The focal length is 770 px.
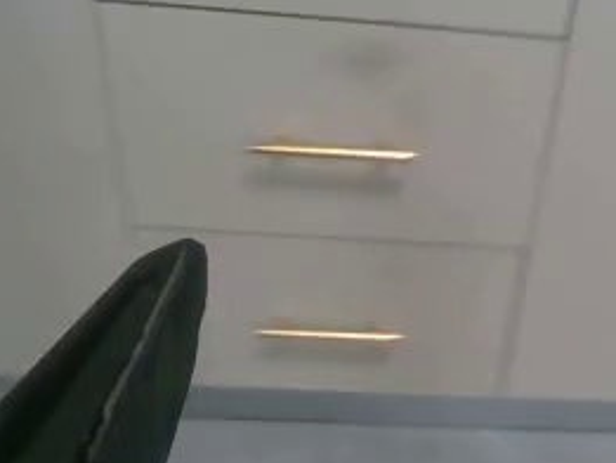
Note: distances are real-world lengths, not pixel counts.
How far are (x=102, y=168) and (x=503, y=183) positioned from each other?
383 mm

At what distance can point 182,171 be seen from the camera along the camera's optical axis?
0.773 metres

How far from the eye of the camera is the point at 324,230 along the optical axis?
791 millimetres

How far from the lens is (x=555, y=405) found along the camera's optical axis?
946 millimetres

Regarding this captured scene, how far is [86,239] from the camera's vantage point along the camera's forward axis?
0.832 m

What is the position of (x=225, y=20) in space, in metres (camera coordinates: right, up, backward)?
(-0.066, 0.177, -0.689)

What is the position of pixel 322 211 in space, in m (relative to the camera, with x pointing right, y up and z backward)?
(0.016, 0.019, -0.779)

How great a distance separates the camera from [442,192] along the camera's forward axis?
0.757 m

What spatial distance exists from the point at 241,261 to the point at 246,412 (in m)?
0.274

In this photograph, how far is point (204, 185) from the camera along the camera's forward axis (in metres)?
0.778

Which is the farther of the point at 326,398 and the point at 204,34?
the point at 326,398

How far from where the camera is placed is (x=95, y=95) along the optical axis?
29.16 inches

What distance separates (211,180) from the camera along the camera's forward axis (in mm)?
774

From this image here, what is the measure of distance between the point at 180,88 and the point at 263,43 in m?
0.087

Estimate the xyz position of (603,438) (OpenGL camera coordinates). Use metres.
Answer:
(0.384, -0.271, -0.952)

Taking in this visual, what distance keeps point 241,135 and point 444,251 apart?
0.233 meters

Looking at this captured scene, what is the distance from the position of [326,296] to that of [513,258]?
0.203m

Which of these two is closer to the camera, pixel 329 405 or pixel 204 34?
pixel 204 34

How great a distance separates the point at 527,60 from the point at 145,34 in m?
0.330

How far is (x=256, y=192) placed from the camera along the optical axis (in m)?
0.775
